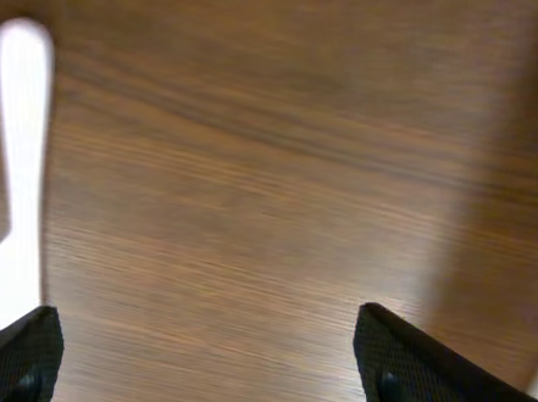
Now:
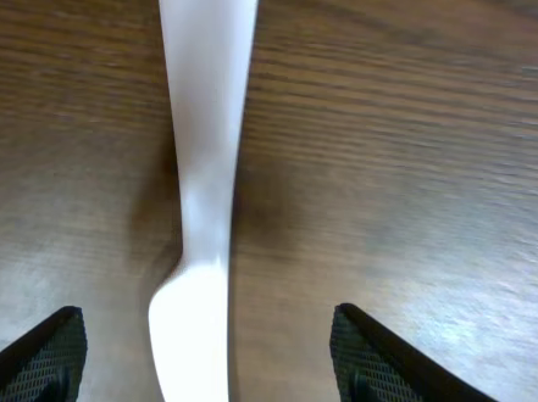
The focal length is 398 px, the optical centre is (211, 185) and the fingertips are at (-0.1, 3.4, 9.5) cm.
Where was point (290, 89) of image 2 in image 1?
[68, 142]
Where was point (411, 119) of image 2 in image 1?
[131, 162]
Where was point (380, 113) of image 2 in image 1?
[114, 158]
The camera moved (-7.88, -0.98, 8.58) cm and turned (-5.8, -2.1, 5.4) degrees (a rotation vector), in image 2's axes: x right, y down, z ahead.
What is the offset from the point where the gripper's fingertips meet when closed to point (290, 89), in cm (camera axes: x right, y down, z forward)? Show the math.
Match in image 1: (68, 142)
Lens distortion: small
Without the rotation = (68, 142) rotated by (5.8, 2.1, -5.4) degrees = (77, 115)
Shift in x = 77 - 290 = -213 px
Pixels from centre = 77 - 211 = -134 px
Depth = (focal length · move right - pixels from centre · move ahead) / shift = (398 · (-7.88) - (-134) · 8.58) / (-213) = (-3136.24 - (-1149.72)) / (-213) = -1986.52 / (-213) = 9.3 cm
Right of the camera = (x - centre x) · depth / focal length = (290 - 211) · 9.3 / 398 = 1.8 cm
Down from the camera = (y - centre y) · depth / focal length = (89 - 185) · 9.3 / 398 = -2.2 cm
From the fingertips = (right, down, depth) - fingertips = (1.8, -2.2, 9.3) - (-0.1, 3.4, 9.5) = (1.9, -5.6, -0.2) cm
Between the fingers? no
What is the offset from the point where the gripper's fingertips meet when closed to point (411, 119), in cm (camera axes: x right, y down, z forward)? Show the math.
Match in image 1: (131, 162)
Lens distortion: small
Without the rotation = (131, 162) rotated by (5.8, 2.1, -5.4) degrees = (142, 129)
Shift in x = 142 - 411 = -269 px
Pixels from centre = 142 - 211 = -69 px
Depth = (focal length · move right - pixels from centre · move ahead) / shift = (398 · (-7.88) - (-69) · 8.58) / (-269) = (-3136.24 - (-592.02)) / (-269) = -2544.22 / (-269) = 9.5 cm
Right of the camera = (x - centre x) · depth / focal length = (411 - 211) · 9.5 / 398 = 4.8 cm
Down from the camera = (y - centre y) · depth / focal length = (119 - 185) · 9.5 / 398 = -1.6 cm
From the fingertips = (right, down, depth) - fingertips = (4.8, -1.6, 9.5) - (-0.1, 3.4, 9.5) = (4.9, -5.0, 0.0) cm
Between the fingers? no
